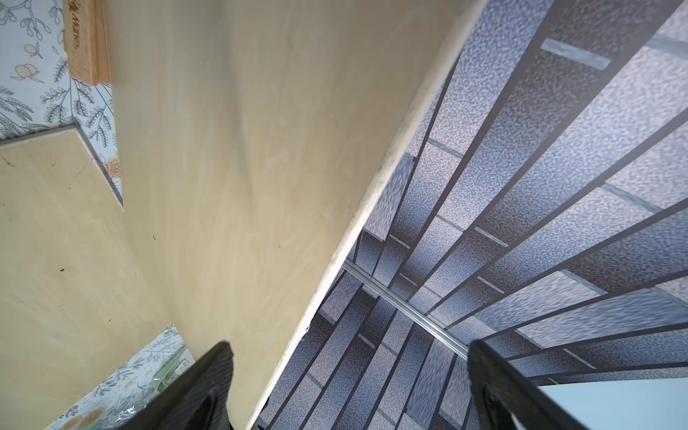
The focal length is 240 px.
Operator: Is the point at (379, 295) located more distant from the camera compared to the point at (457, 150)?
Robot: Yes
Operator: From this vantage point, how far off is the point at (244, 277)? In cm, please. Digits only.
Robot: 16.7
Operator: how far is the point at (379, 295) from the point at (457, 150) in real life
In cm, please. Digits only.
Robot: 72.4
